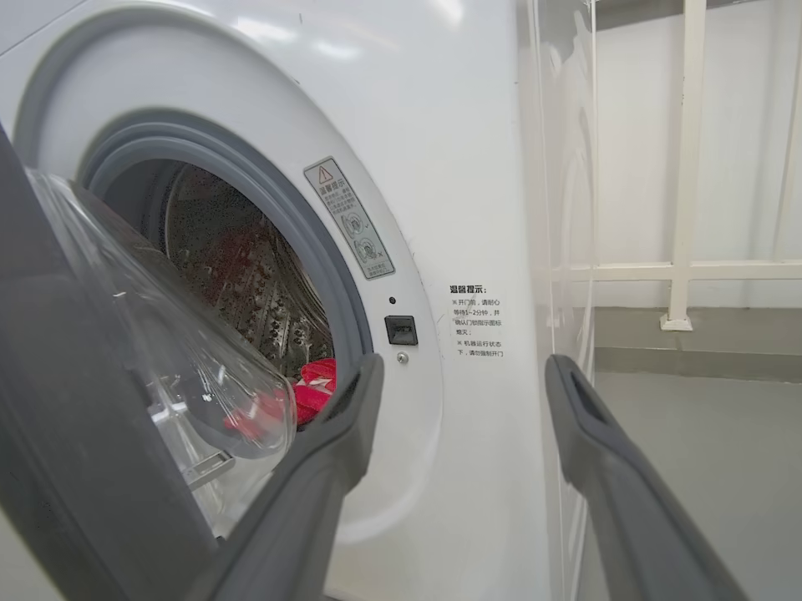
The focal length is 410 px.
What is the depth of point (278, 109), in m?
0.250
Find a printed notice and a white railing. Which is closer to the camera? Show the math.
Printed notice: at (475, 311), depth: about 23.8 cm
White railing: at (687, 270), depth: about 101.6 cm
Compare the depths: 23.8 < 101.6
Closer to the camera: printed notice
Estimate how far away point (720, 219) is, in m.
1.010
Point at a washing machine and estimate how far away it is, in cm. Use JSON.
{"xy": [353, 130], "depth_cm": 22.1}
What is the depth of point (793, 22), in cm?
82.5
